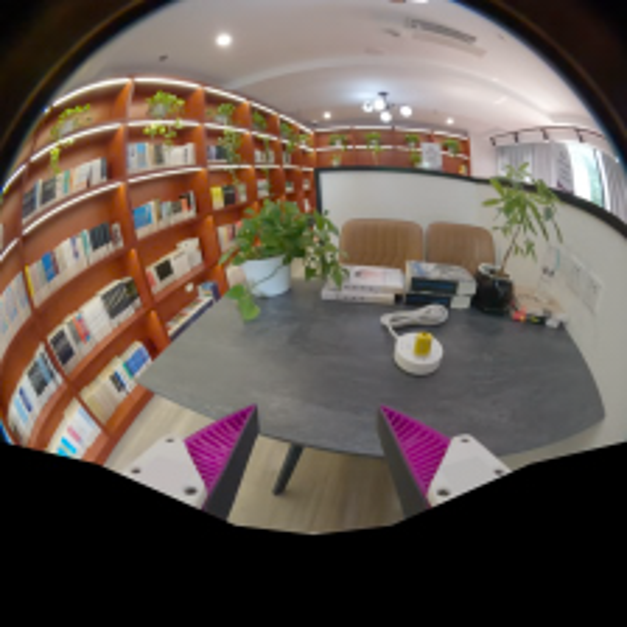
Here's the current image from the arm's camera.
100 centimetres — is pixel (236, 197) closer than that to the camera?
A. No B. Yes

A

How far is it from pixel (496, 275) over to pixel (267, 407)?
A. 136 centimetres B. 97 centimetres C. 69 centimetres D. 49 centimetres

C

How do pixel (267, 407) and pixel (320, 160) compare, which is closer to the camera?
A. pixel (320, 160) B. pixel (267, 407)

B

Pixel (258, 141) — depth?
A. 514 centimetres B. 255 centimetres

B

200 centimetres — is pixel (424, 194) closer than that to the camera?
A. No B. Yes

B

